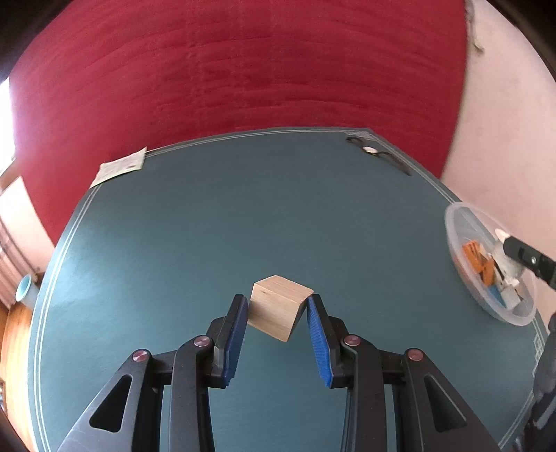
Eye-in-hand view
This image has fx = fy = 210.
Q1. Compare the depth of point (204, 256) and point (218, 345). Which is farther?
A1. Point (204, 256)

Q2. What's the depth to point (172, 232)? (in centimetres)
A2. 24.4 cm

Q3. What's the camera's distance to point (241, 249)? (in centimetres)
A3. 22.8 cm

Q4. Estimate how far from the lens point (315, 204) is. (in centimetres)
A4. 28.2 cm

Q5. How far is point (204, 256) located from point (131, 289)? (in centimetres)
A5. 9.2 cm

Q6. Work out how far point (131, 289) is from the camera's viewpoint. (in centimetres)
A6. 18.7 cm

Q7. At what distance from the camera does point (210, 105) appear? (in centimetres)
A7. 42.1 cm

